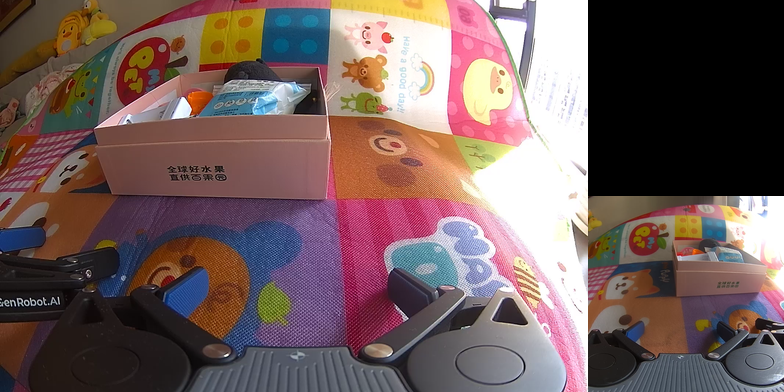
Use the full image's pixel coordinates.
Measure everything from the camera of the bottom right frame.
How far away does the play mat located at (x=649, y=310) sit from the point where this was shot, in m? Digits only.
0.175
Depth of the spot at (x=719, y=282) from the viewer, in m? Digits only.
0.197
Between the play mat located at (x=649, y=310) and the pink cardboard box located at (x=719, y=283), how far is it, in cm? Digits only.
12.9
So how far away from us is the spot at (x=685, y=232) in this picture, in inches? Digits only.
14.1
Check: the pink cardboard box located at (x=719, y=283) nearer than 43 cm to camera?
yes
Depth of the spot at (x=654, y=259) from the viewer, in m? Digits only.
0.359
